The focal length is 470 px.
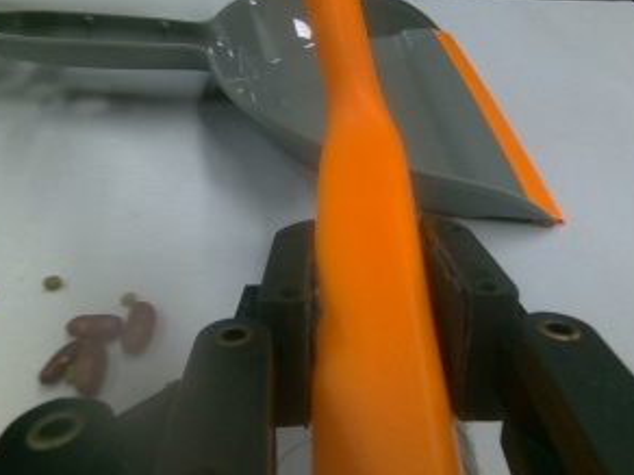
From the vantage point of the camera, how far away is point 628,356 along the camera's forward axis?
151 mm

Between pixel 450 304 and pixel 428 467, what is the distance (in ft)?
0.087

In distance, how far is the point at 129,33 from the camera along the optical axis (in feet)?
0.695

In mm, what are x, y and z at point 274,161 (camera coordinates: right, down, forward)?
(-19, -34, 210)

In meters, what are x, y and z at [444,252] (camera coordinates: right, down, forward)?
(0.024, 0.003, 0.089)

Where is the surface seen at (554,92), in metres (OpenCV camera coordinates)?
(0.140, -0.086, 0.272)

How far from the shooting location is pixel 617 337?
156 mm

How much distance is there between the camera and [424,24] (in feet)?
0.990

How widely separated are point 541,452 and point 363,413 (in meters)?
0.024

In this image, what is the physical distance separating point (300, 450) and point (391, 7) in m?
0.279

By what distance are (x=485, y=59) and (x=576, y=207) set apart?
0.138 metres

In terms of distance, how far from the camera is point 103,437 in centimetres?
5.7

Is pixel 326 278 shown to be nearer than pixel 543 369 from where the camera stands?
No

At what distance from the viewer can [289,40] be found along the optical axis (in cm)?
26.7

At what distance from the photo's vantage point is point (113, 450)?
58 mm

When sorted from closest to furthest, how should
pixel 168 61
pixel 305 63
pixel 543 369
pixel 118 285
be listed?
1. pixel 543 369
2. pixel 118 285
3. pixel 168 61
4. pixel 305 63

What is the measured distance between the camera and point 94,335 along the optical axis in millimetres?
143

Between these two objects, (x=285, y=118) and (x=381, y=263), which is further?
(x=285, y=118)

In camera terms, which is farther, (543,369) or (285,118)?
(285,118)

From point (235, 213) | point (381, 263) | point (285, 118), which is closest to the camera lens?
point (381, 263)

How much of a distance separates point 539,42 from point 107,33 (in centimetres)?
27.4

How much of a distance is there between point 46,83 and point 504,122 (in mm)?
238

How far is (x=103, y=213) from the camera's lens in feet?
0.597
